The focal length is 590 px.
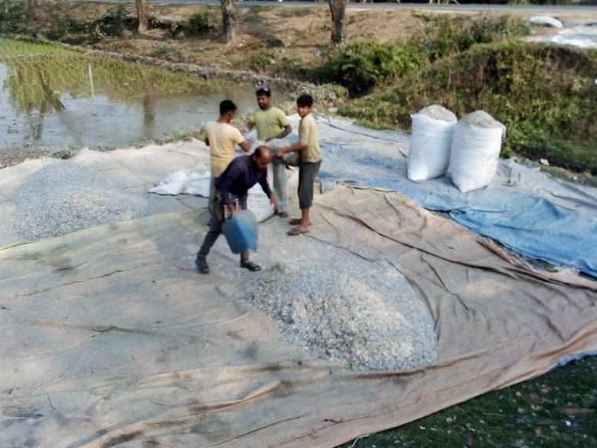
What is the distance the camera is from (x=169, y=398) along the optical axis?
365 cm

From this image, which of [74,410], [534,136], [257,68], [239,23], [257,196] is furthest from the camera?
[239,23]

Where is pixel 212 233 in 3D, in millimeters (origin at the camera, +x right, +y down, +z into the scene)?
(-740, 84, 5066)

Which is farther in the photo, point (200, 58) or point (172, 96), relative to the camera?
point (200, 58)

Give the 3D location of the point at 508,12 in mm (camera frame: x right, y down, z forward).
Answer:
(5460, -5481, 15311)

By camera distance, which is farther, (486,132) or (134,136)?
(134,136)

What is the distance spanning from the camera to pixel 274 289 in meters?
4.67

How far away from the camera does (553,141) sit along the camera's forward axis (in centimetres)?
843

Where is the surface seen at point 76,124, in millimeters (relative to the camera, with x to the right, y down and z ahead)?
(-4161, -1873, 11009)

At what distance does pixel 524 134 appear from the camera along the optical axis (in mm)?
8666

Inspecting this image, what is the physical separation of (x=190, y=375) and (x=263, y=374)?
47cm

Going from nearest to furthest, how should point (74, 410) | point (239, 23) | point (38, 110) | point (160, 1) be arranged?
1. point (74, 410)
2. point (38, 110)
3. point (239, 23)
4. point (160, 1)

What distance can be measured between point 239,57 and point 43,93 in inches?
219

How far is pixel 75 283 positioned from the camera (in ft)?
16.4

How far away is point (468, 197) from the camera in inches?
267

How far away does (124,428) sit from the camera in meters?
3.35

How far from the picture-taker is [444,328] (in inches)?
173

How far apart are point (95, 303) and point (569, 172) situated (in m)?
6.23

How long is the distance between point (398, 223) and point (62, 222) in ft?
11.4

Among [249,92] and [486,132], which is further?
[249,92]

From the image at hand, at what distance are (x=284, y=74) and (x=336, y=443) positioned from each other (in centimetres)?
1296

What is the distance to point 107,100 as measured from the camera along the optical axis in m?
13.0

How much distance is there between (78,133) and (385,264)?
7.13 metres
